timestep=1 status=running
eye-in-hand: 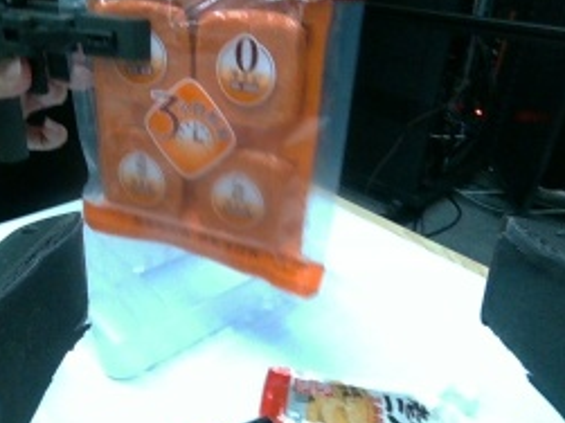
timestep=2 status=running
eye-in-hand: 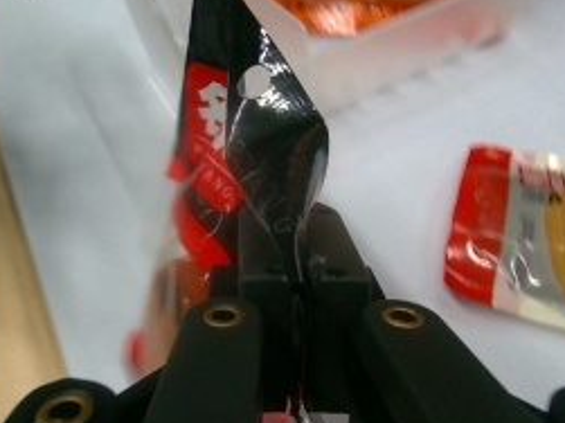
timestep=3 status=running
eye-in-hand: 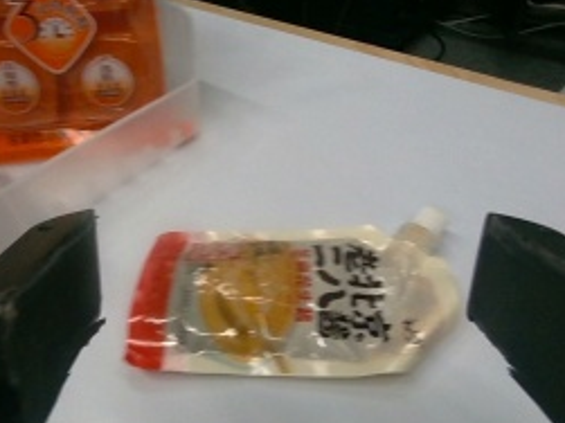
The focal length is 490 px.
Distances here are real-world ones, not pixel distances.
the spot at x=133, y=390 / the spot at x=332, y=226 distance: 146 mm
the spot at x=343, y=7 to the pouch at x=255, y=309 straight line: 1493 mm
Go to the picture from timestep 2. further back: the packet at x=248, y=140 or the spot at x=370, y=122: the spot at x=370, y=122
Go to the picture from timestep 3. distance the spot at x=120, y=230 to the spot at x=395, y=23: 1516 mm
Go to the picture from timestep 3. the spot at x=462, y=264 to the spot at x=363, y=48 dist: 295 mm
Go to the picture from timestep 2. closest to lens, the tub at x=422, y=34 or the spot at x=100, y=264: the spot at x=100, y=264
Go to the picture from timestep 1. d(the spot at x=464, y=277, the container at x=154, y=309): 343 mm
